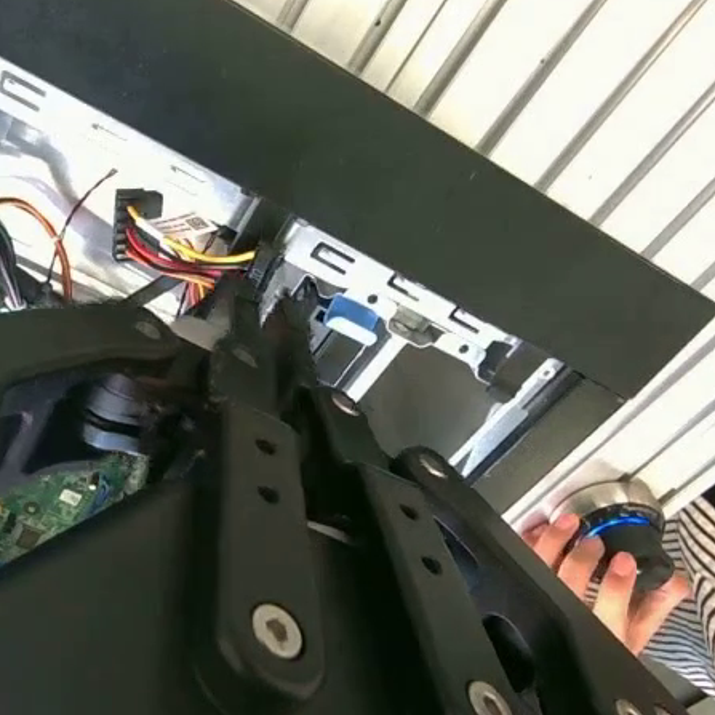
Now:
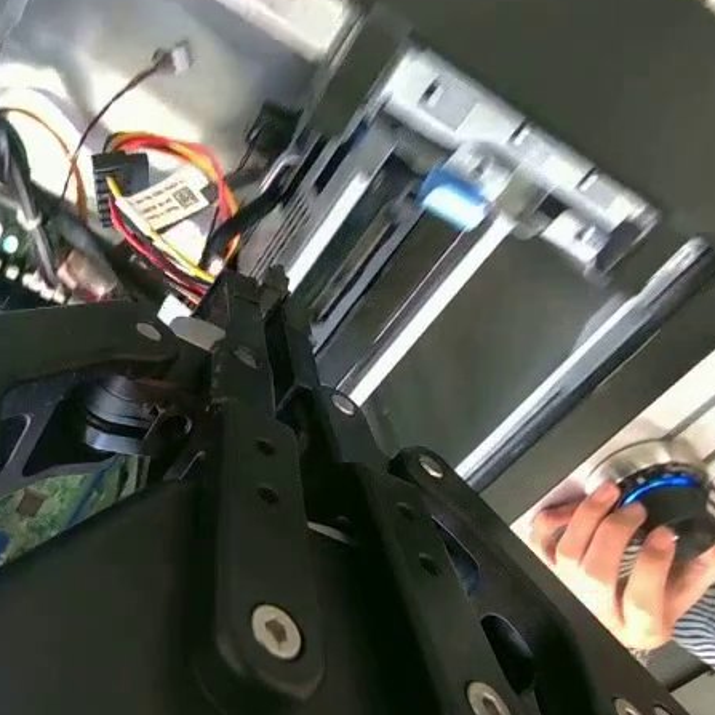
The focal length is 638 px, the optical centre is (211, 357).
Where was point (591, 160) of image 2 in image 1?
[452, 303]
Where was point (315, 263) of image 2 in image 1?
hidden
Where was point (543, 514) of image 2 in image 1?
hidden
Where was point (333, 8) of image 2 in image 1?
[232, 192]
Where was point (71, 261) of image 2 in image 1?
hidden
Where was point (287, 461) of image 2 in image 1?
on the gripper
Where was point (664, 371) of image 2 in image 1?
[540, 461]
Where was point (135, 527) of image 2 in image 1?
on the gripper
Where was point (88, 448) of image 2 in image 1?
on the gripper
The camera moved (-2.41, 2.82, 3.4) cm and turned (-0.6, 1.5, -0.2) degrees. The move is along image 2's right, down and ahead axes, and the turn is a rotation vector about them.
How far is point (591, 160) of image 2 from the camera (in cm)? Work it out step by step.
Match in image 1: (452, 303)
Lens distortion: small
Corrected for the turn = (452, 303) rotated by (0.6, -1.5, 0.2) degrees = (434, 298)
Disparity in x = 434 - 591 = -157 px
Pixels from centre = 434 - 211 = 223 px
Depth = (focal length * move right - pixels from centre * move ahead) / disparity = (638 * (-2.41) - 223 * 3.4) / (-157) = (-1537.58 - 758.2) / (-157) = -2295.78 / (-157) = 14.6 cm
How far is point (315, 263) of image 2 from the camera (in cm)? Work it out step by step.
Match in image 1: hidden, so can't triangulate
Depth by eye ~ 19.1 cm
